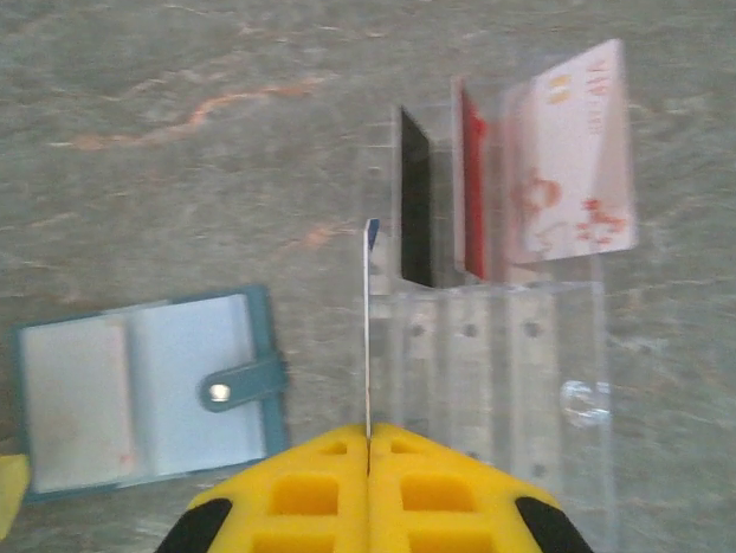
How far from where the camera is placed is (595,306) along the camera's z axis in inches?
10.87

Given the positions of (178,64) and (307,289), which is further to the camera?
(178,64)

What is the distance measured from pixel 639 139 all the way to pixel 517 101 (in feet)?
0.414

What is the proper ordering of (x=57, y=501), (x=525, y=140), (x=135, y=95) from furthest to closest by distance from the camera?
1. (x=135, y=95)
2. (x=57, y=501)
3. (x=525, y=140)

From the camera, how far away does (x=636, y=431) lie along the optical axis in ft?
0.873

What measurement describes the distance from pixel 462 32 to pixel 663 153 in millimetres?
150

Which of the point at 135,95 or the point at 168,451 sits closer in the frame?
the point at 168,451

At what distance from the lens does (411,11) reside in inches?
11.99

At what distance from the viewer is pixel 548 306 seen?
0.277 m

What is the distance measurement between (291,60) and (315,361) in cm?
19.6

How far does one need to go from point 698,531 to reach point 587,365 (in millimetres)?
107

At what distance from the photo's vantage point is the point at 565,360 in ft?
0.894

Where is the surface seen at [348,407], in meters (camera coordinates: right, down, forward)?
(-0.011, 0.077, 0.273)

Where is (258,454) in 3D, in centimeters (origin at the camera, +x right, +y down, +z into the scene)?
(-6.4, 10.3, 27.0)

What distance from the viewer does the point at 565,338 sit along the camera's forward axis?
0.900 feet

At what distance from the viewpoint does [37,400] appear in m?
0.279

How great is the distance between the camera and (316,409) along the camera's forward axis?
0.274m

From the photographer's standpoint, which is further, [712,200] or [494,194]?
[712,200]

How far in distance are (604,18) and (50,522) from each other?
0.464 m

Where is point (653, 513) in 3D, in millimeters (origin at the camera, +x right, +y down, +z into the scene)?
(162, 134, 260)

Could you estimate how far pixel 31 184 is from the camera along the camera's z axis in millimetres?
297

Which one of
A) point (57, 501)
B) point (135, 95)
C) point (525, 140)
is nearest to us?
point (525, 140)

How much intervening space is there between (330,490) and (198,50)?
31.7 cm
